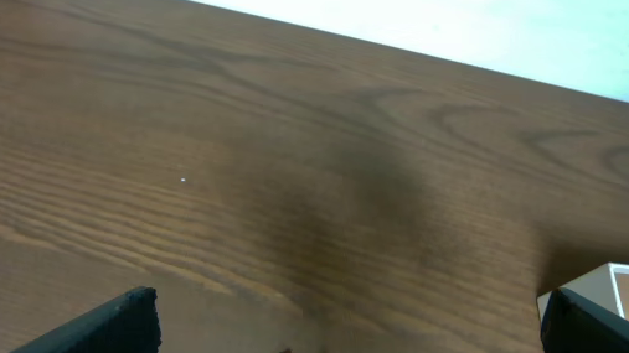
Estimate, in the real 3D scene, the distance from the point at column 293, row 352 to the point at column 411, row 164. Round it. roughly 22 cm
How far off is the point at column 411, row 164 from whoever took this picture? Round it. Around 43 cm.
If you measured from the camera, would the point at column 293, row 352 or the point at column 47, row 78 be closer? Should be the point at column 293, row 352.
Tell me: the point at column 228, row 245 or the point at column 536, row 19, which is nearer the camera? That would be the point at column 228, row 245.
What's the depth of the point at column 340, row 9 in this frame? Round it. I'd estimate 49 cm.
Report the depth value at the point at column 421, row 192. Round it. Maybe 41 cm.
Estimate the distance that separates the point at column 536, row 19 and the point at column 47, row 78. Round it. Just about 55 cm.
